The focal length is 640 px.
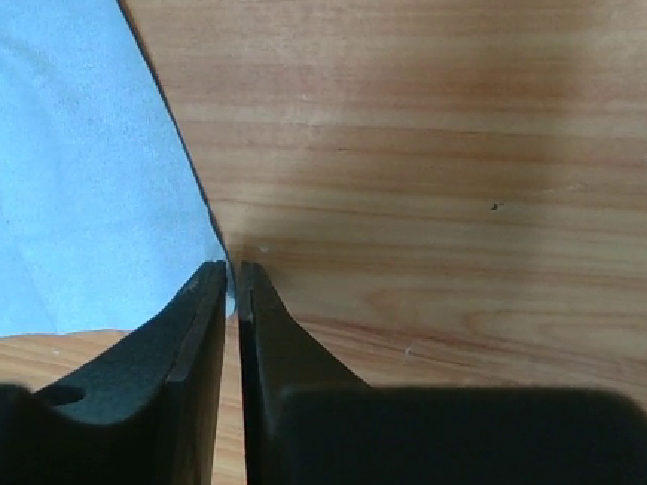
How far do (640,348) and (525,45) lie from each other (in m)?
0.064

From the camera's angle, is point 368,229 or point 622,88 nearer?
point 622,88

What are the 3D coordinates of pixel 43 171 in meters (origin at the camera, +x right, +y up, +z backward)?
(-0.070, 0.018, -0.154)

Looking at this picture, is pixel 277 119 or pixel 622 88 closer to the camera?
pixel 622 88

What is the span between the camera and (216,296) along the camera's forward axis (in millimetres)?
126

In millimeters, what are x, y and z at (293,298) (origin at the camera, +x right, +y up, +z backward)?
(-7, -13, -151)

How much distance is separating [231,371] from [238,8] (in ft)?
0.304

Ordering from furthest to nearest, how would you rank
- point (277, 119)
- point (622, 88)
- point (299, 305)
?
point (299, 305) > point (277, 119) > point (622, 88)

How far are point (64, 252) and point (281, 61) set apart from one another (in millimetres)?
82

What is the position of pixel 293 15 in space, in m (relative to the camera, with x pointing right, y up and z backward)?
(-0.006, 0.043, -0.120)

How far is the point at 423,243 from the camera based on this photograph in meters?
0.135

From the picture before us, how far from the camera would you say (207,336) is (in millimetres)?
115

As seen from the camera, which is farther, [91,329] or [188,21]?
[91,329]

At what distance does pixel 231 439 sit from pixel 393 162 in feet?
0.317

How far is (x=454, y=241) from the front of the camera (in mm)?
132

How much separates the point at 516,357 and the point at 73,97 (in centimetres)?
11.4

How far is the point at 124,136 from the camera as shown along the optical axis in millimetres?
142

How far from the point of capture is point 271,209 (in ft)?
0.464

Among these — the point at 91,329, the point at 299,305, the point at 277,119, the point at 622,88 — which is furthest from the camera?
the point at 91,329

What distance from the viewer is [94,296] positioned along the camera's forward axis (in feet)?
0.554

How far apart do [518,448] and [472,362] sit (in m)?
0.114

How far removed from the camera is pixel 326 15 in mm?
118

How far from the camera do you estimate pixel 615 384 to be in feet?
0.450
